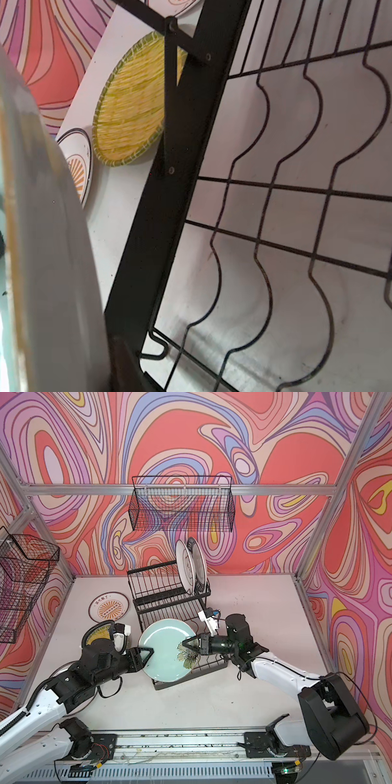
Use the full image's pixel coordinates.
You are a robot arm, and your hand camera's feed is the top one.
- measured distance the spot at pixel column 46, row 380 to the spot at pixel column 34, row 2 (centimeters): 69.3
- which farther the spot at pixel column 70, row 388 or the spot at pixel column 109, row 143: spot at pixel column 109, row 143
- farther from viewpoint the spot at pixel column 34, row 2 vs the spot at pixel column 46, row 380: spot at pixel column 34, row 2
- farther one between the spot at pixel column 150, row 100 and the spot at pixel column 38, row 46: spot at pixel column 38, row 46
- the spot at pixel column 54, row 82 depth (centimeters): 63.9
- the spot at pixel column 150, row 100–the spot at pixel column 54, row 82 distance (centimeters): 34.5
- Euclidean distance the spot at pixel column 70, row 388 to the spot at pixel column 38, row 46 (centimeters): 68.5
